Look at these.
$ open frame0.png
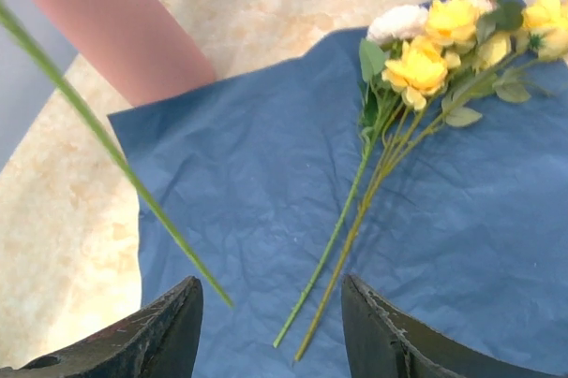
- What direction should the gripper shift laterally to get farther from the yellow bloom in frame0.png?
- Left
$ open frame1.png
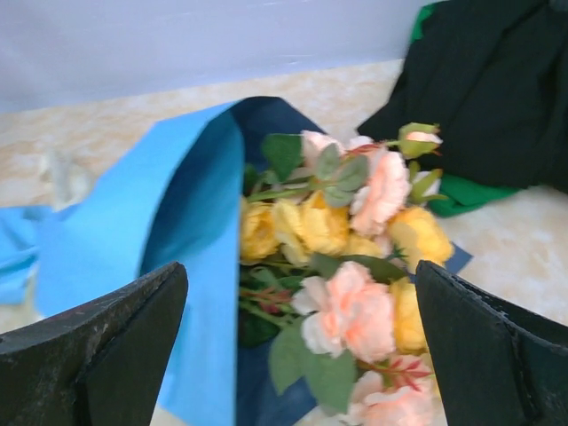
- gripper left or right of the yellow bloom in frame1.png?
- Left
